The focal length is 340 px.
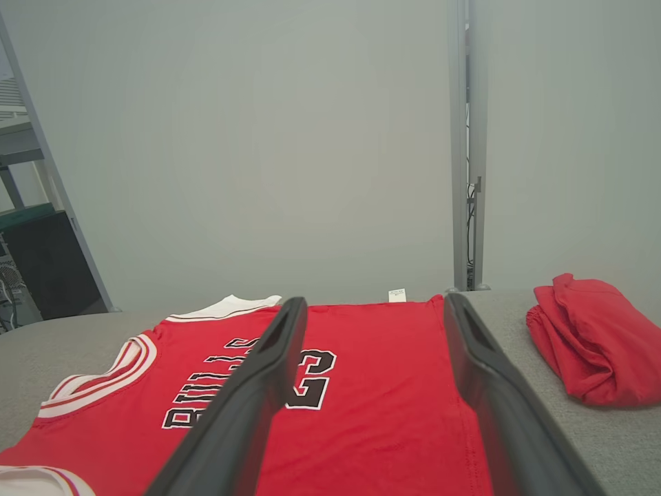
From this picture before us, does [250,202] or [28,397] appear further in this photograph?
[250,202]

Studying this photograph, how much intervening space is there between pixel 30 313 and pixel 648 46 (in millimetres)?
2191

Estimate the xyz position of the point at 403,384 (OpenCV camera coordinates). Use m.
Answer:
(0.068, 0.129, 0.309)

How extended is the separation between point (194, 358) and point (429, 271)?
22.04 inches

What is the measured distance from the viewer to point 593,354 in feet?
0.870

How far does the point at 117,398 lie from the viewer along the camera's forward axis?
356 millimetres

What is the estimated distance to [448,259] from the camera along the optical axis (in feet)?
2.568

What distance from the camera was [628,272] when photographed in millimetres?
703

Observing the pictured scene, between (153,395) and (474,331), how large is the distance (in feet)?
1.206

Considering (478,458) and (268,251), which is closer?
(478,458)

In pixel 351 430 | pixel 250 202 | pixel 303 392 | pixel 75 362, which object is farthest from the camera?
pixel 250 202

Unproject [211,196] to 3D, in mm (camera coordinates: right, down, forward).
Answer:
(-279, -119, 855)

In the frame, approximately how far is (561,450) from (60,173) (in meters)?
1.142

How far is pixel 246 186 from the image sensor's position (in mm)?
829

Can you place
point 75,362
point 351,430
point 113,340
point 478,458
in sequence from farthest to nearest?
point 113,340
point 75,362
point 351,430
point 478,458

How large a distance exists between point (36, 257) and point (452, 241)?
67.94 inches

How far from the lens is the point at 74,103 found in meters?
0.853

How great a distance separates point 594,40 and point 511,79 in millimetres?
159

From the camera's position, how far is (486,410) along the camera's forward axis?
0.069 metres

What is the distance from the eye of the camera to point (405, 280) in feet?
2.687

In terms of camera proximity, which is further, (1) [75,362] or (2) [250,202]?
(2) [250,202]

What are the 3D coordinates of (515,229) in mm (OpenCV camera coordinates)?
(419, -44, 737)

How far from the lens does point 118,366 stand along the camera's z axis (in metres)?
0.426
